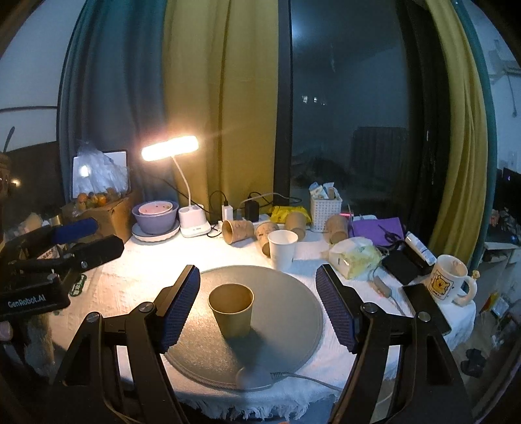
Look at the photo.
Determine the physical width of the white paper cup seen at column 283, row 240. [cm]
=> 5.9 cm
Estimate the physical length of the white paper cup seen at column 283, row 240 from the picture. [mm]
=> 99 mm
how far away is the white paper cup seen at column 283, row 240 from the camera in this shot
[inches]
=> 18.9 in
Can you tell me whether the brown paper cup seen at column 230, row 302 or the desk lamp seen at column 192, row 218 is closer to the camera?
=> the brown paper cup
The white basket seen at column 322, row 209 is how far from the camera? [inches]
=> 24.8 in
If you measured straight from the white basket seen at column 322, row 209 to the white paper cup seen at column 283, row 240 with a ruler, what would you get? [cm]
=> 22.6 cm
